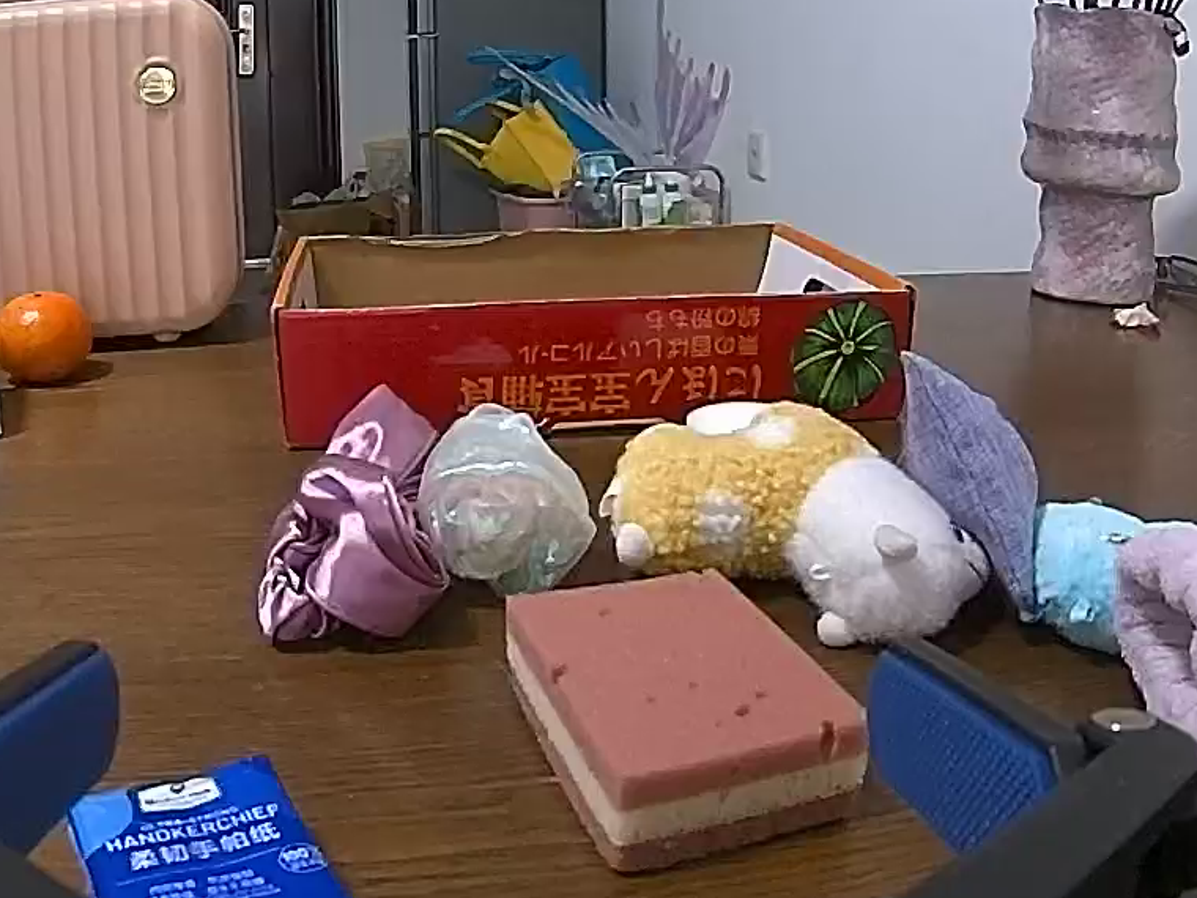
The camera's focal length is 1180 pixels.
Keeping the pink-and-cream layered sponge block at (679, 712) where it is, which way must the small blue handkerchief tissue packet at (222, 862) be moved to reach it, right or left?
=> right
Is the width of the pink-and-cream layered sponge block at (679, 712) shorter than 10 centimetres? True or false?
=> true
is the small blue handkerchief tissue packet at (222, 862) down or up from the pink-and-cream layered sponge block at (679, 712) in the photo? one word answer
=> down
